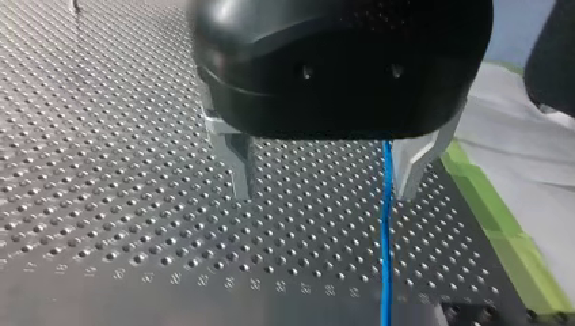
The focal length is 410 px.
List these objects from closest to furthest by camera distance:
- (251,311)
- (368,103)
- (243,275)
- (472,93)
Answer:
(368,103), (251,311), (243,275), (472,93)

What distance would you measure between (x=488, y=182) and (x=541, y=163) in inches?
5.61

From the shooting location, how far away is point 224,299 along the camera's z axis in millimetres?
305

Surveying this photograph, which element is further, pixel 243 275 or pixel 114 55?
pixel 114 55

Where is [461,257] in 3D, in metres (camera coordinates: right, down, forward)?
(0.160, 0.077, 0.391)

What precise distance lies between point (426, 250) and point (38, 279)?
1.049 ft

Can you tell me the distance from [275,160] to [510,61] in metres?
0.811

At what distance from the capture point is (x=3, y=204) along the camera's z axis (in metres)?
0.334

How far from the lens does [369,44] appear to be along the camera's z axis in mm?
76

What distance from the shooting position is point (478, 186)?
0.496 metres

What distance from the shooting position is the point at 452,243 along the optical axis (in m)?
0.404

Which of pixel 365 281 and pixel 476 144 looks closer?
pixel 365 281

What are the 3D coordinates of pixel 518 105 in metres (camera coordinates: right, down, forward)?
(0.428, -0.133, 0.782)

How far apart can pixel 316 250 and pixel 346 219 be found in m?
0.056

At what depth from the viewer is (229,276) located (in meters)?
0.322

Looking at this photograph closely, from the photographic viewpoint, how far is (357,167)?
0.476m

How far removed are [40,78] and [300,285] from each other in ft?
1.326

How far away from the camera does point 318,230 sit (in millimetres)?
385

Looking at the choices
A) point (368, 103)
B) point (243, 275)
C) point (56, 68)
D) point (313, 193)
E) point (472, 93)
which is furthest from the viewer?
point (472, 93)

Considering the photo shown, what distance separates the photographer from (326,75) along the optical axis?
0.081 meters

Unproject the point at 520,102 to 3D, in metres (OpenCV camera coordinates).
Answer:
(0.441, -0.142, 0.802)

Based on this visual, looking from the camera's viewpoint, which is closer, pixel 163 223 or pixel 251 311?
pixel 251 311

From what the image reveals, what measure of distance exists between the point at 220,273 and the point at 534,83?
2.573 feet
